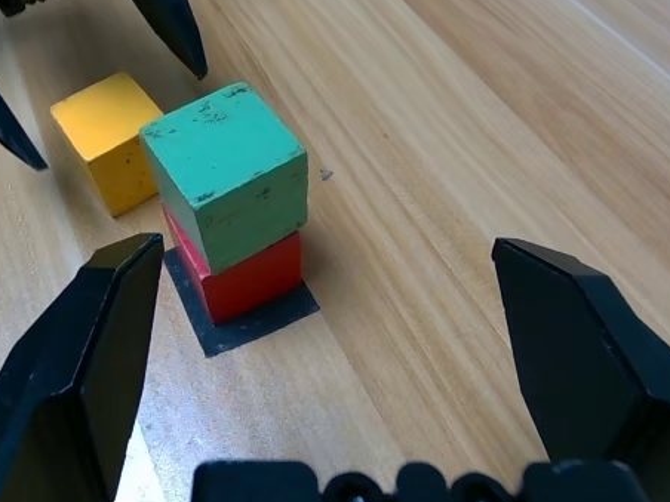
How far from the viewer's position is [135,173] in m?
0.249

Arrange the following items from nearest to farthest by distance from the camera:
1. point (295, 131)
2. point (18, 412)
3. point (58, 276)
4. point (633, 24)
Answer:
point (18, 412) → point (58, 276) → point (295, 131) → point (633, 24)

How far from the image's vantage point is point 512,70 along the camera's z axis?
0.322 m

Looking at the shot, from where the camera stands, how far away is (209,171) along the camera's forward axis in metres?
0.178

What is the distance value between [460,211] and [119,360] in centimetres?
20.1

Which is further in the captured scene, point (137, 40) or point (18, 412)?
point (137, 40)

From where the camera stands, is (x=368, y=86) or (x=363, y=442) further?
(x=368, y=86)

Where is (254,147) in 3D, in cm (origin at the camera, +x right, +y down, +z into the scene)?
(-2.6, -3.3, 18.4)

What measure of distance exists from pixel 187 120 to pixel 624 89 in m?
0.239

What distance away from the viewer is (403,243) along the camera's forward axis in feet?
0.849

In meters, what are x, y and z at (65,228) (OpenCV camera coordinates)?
(-0.122, -0.010, 0.255)

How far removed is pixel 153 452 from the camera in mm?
205

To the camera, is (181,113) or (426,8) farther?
(426,8)

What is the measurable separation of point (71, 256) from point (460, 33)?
0.243 metres

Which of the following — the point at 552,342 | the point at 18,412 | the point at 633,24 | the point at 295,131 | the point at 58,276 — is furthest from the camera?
the point at 633,24

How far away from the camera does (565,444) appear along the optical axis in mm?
103

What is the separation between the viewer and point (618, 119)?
304 mm

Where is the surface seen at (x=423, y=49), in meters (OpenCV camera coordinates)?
(0.049, -0.113, 0.329)

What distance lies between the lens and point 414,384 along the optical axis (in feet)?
0.735

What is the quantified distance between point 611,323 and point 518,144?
0.692 ft

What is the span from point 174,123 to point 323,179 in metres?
0.100

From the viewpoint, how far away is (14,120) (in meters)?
0.212

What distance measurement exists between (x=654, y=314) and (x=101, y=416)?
225mm
